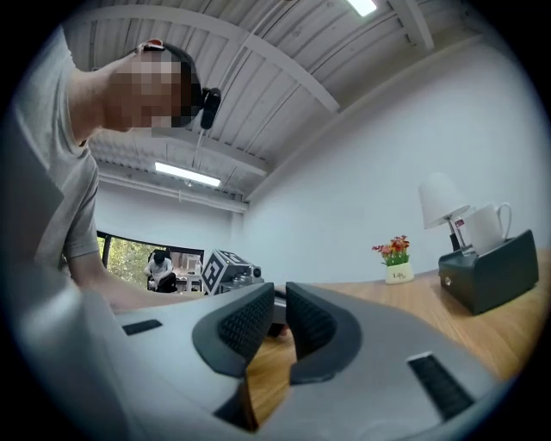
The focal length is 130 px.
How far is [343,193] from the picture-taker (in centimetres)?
134.1

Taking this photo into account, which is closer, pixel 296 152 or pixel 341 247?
pixel 341 247

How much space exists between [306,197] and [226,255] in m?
1.662

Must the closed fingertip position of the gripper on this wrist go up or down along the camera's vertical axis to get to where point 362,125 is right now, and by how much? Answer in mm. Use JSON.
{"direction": "up", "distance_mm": 1182}

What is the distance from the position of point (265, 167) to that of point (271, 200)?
70.9cm

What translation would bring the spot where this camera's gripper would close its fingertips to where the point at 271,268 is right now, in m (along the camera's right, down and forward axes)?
(-0.067, 0.789, 1.992)

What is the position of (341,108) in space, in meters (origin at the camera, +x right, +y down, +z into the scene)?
(0.876, -1.466, 1.336)

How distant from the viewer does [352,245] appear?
117.3 cm

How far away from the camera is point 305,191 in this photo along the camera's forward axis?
182.5 cm

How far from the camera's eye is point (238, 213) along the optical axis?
3484 millimetres

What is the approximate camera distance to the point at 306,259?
1596 millimetres

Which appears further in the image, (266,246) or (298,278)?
(266,246)

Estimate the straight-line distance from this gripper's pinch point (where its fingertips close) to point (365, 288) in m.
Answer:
0.599

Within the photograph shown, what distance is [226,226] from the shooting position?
3.404 metres

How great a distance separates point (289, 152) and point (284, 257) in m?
1.739

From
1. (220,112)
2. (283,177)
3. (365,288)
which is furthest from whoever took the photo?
(283,177)

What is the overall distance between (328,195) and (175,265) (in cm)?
339.4

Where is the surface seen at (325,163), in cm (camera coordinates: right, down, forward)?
(65.6, -73.6, 161.2)

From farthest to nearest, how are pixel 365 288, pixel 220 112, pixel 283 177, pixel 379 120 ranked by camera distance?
pixel 283 177 → pixel 220 112 → pixel 379 120 → pixel 365 288

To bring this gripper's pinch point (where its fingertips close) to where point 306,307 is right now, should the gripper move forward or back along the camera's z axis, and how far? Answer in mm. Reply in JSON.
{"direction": "back", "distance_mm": 30}

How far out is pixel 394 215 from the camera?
0.902m

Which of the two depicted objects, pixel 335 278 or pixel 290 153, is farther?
pixel 290 153

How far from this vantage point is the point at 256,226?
2.779m

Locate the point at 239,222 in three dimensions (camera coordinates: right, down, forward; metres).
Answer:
(-0.966, 0.122, 3.392)

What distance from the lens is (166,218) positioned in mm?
2619

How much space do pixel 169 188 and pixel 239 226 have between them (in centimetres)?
193.3

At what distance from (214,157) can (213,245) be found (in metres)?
2.081
